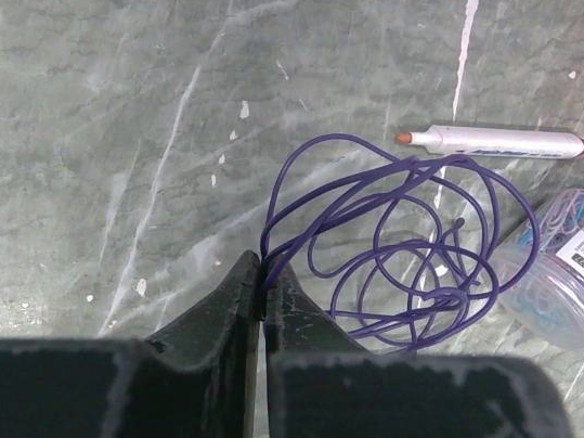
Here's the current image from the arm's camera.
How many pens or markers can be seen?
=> There is one.
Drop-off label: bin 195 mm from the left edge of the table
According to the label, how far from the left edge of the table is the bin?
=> 195 mm
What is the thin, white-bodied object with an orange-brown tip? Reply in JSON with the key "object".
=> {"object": "marker"}
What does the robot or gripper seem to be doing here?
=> It seems to be picking up or moving a tangled bundle of purple cord.
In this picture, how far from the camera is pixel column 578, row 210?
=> 8.5 inches
